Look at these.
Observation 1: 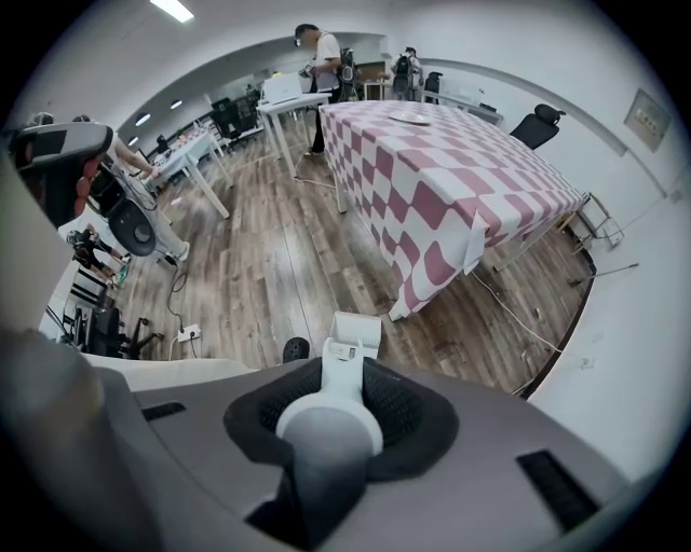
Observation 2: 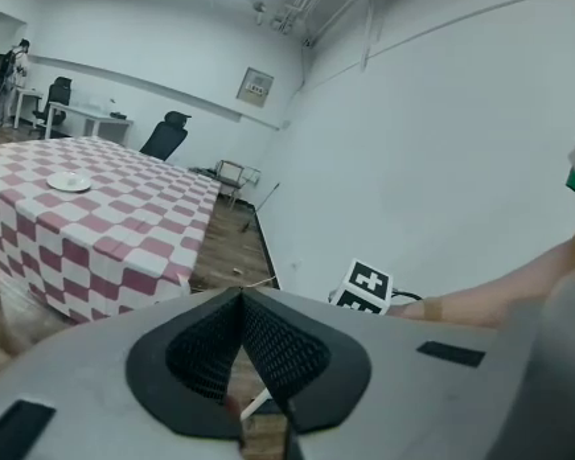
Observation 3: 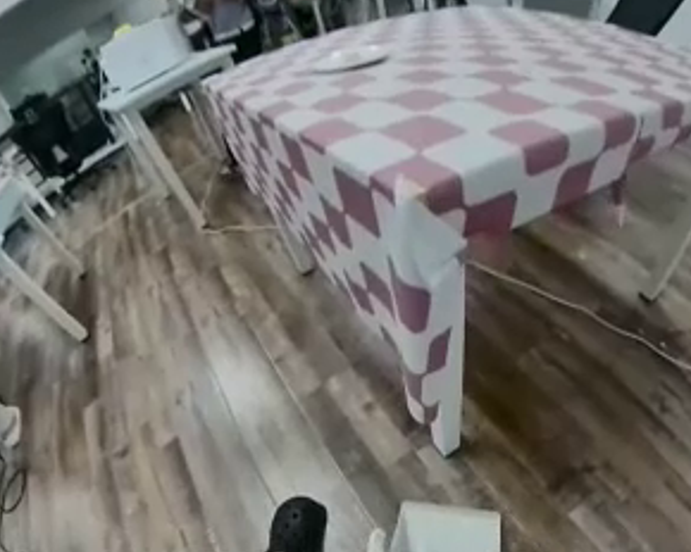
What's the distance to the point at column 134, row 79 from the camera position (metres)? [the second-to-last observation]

1.926 meters

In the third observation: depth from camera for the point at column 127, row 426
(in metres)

1.148 meters

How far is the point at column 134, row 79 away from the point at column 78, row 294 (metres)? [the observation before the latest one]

3.423 meters

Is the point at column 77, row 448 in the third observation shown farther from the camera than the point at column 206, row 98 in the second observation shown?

No

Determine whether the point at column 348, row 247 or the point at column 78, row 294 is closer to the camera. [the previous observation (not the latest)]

The point at column 78, row 294

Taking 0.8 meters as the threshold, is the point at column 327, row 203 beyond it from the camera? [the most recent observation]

No

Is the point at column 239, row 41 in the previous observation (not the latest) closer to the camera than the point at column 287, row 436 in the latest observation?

No

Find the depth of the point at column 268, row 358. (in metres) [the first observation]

0.813 meters

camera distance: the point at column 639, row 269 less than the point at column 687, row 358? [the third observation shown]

No

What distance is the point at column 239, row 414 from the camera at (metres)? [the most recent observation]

1.056 meters

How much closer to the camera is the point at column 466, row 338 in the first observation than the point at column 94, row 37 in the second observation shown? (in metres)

0.491 meters

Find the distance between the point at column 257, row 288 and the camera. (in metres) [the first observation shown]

1.009 meters

